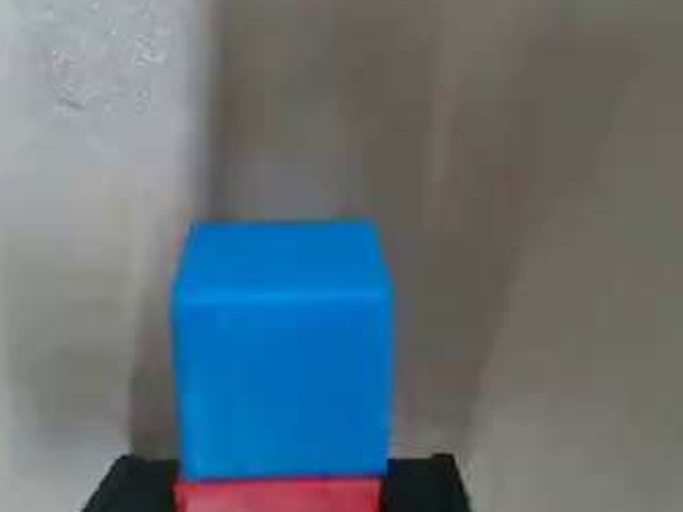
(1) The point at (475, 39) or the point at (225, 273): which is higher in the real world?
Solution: the point at (225, 273)
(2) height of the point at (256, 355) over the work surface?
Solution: 0.037 m
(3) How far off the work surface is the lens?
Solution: 0.148 m
